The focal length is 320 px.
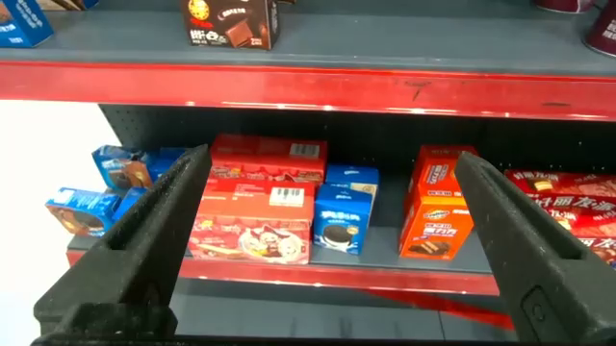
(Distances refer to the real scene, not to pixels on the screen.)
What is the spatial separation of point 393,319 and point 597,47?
854mm

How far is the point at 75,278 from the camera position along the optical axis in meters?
0.07

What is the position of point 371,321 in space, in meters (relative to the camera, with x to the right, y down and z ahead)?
(0.193, 0.441, 0.959)

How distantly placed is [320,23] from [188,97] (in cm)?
18.2

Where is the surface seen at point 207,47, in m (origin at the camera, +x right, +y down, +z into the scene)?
(-0.108, -0.140, 0.334)

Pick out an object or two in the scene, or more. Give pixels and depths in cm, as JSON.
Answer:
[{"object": "small blue box", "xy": [342, 216], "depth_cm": 56.9}]

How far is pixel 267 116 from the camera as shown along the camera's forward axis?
712mm

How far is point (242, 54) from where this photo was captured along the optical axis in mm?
320

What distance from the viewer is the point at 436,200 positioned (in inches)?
21.26

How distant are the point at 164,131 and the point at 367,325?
0.80 meters

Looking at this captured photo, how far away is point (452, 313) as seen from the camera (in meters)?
0.94

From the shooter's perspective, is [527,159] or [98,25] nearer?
[98,25]

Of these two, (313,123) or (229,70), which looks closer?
(229,70)

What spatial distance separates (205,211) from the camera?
0.52m

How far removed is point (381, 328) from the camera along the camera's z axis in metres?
0.95

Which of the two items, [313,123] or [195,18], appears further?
[313,123]

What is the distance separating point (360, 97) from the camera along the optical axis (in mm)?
314

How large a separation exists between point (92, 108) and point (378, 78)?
69.0 cm
